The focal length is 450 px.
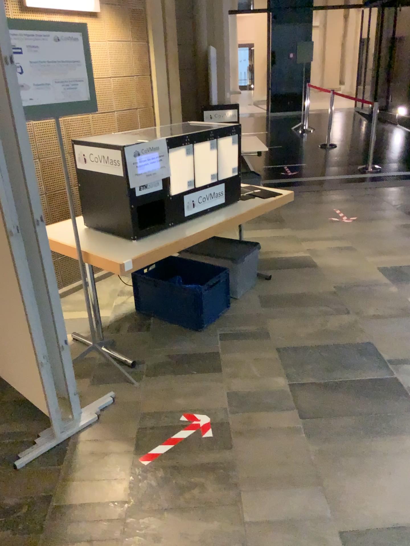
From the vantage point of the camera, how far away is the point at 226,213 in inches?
116

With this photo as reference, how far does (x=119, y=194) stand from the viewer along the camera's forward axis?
2432mm

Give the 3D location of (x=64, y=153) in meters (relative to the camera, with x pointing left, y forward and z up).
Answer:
(0.98, 3.18, 0.80)

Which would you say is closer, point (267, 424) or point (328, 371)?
point (267, 424)

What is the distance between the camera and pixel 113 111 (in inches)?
142

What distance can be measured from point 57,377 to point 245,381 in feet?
3.22

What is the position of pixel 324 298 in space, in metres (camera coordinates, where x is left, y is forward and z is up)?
(-0.89, 3.34, -0.23)

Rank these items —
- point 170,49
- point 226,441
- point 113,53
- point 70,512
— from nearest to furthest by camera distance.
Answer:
1. point 70,512
2. point 226,441
3. point 113,53
4. point 170,49

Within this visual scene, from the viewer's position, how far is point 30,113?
2029 millimetres

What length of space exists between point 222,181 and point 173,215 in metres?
0.47

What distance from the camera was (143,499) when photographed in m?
1.82

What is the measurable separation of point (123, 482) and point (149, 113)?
3063 millimetres

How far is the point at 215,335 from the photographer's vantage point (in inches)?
116

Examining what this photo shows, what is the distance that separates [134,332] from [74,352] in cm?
41

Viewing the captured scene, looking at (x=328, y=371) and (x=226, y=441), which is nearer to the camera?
(x=226, y=441)

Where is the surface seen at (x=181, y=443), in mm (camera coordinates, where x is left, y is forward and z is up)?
(103, 2074, -809)

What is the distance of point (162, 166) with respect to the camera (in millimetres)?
2541

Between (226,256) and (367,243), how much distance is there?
1.69 meters

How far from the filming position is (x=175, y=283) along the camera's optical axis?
10.1 feet

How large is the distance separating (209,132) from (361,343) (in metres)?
1.61

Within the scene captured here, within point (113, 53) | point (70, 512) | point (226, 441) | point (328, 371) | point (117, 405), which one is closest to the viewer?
point (70, 512)

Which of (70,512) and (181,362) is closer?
(70,512)

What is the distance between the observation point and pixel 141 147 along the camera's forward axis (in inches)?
95.9
